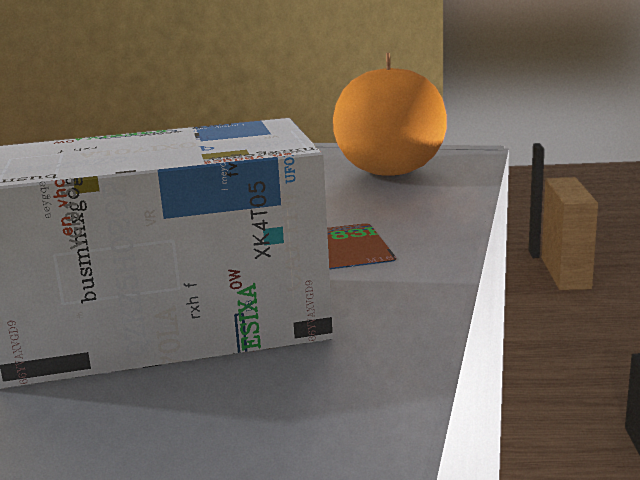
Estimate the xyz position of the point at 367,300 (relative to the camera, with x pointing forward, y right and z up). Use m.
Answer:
(0.348, 0.020, -0.026)

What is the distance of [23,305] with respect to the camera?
28.5 centimetres

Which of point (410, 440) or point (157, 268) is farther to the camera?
point (157, 268)

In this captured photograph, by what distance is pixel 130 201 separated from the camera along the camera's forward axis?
0.920ft

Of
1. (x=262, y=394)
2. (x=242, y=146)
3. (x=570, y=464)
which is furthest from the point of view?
(x=570, y=464)

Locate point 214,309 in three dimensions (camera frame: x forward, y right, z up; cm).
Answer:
(30.1, -3.8, -2.5)

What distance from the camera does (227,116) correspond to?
418.8cm

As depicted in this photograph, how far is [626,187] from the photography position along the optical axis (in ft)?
15.006

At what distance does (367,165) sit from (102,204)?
9.76 inches

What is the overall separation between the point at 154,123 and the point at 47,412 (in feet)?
12.077

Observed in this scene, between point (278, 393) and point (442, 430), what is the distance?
2.30 inches

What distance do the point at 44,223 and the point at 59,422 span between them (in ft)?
0.217

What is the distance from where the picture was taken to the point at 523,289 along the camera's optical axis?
133.34 inches

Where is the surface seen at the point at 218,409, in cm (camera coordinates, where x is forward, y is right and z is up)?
(27.4, -3.4, -5.6)

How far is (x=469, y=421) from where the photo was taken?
33.9 centimetres

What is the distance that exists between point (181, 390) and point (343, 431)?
63mm

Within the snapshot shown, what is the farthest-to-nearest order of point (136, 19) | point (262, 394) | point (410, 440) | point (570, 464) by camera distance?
point (136, 19) > point (570, 464) > point (262, 394) > point (410, 440)

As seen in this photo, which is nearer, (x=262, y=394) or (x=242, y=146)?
(x=262, y=394)

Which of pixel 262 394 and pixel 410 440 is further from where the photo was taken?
pixel 262 394

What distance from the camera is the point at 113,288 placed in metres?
0.290

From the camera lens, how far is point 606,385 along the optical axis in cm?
266.5

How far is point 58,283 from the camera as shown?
11.21 inches

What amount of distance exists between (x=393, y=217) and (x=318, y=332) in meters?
0.146
